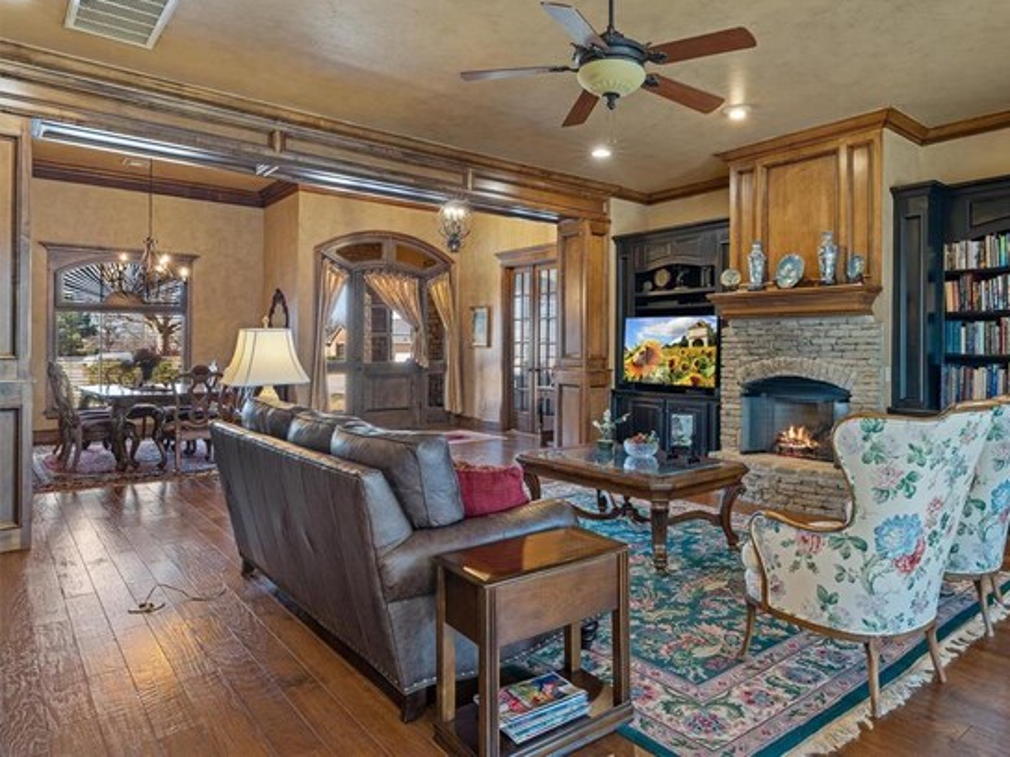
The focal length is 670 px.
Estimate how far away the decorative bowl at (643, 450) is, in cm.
435.5
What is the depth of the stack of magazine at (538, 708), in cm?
211.7
